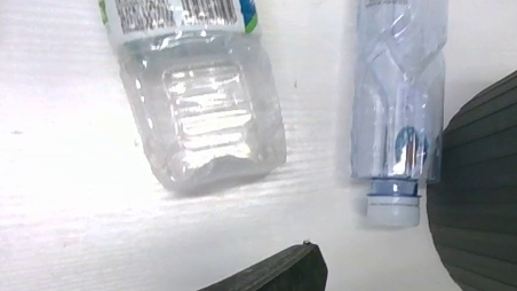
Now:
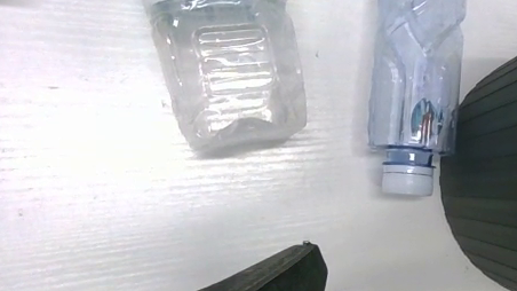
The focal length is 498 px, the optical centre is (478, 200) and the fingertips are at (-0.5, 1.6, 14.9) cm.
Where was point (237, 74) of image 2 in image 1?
[212, 114]
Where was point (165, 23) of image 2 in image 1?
[133, 63]
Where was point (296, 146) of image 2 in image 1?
[277, 179]
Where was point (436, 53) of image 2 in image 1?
[418, 80]
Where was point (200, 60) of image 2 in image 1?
[172, 101]
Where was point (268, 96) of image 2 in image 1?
[244, 134]
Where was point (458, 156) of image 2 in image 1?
[444, 185]
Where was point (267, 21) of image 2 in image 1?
[241, 57]
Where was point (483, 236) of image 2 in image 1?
[473, 267]
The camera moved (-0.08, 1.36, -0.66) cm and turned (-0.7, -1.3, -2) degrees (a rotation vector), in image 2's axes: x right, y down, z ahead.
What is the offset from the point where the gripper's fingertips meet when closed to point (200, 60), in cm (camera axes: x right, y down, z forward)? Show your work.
Same point in image 1: (172, 101)
Lens distortion: small
Corrected for the turn = (172, 101) rotated by (0.7, 1.3, 2) degrees = (190, 86)
Disparity in y = 86 − 60 = 26 px
Pixels from centre = 86 − 200 = -114 px
Depth = (focal length × move down − pixels from centre × move ahead) ÷ disparity = (498 × 1.36 − (-114) × (-0.66)) ÷ 26 = (677.28 − 75.24) ÷ 26 = 602.04 ÷ 26 = 23.2 cm
Right of the camera ≈ -13.1 cm
Down from the camera ≈ -6.6 cm
Offset = (right, down, depth) − fingertips = (-13.1, -6.6, 23.2) − (-0.5, 1.6, 14.9) = (-12.6, -8.2, 8.3) cm
Would the fingertips close on that exact spot? no
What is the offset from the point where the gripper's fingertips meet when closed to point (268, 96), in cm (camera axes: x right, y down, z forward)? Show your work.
Same point in image 1: (244, 134)
Lens distortion: small
Corrected for the turn = (244, 134) rotated by (0.7, 1.3, 2) degrees = (260, 121)
Disparity in y = 121 − 96 = 25 px
Pixels from centre = 121 − 200 = -79 px
Depth = (focal length × move down − pixels from centre × move ahead) ÷ disparity = (498 × 1.36 − (-79) × (-0.66)) ÷ 25 = (677.28 − 52.14) ÷ 25 = 625.14 ÷ 25 = 25.0 cm
Right of the camera = (x − centre x) × depth ÷ focal length = (268 − 478) × 25.0 ÷ 498 = -10.5 cm
Down from the camera = (y − centre y) × depth ÷ focal length = (96 − 200) × 25.0 ÷ 498 = -5.2 cm
Offset = (right, down, depth) − fingertips = (-10.5, -5.2, 25.0) − (-0.5, 1.6, 14.9) = (-10.0, -6.8, 10.1) cm
Would the fingertips close on that exact spot? no
